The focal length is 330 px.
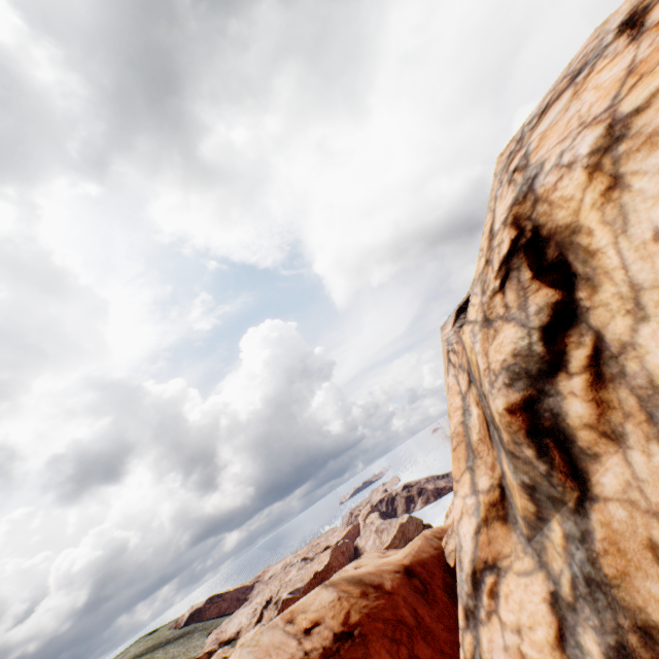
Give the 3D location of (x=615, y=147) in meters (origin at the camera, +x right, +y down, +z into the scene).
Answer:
(3.20, -2.04, 3.69)

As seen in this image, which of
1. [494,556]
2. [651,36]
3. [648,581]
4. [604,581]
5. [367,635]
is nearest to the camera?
[648,581]

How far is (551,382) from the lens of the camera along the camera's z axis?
4191mm

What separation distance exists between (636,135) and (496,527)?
5.32m

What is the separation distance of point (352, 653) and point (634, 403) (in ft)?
31.3

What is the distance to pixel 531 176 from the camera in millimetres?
5023

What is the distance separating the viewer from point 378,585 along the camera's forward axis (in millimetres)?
10727

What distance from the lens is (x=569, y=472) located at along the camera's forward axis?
12.9ft

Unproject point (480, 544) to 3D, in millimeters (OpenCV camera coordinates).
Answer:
(2382, 3390, 5203)

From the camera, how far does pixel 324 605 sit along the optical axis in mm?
10109

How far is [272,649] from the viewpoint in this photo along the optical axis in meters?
9.42

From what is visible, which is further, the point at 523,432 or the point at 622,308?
the point at 523,432

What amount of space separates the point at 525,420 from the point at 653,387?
1392 mm

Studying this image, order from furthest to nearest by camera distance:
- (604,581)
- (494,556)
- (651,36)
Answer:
(494,556) → (651,36) → (604,581)

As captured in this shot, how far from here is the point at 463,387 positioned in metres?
6.70

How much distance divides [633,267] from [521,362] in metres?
1.66

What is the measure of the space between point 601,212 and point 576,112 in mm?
1774

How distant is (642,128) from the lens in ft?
11.3

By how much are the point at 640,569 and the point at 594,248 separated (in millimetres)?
3314

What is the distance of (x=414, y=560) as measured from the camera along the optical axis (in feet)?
39.7

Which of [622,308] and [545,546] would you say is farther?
[545,546]

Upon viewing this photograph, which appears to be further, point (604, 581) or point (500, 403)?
point (500, 403)

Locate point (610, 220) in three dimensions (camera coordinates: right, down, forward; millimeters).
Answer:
(3163, -1225, 3715)
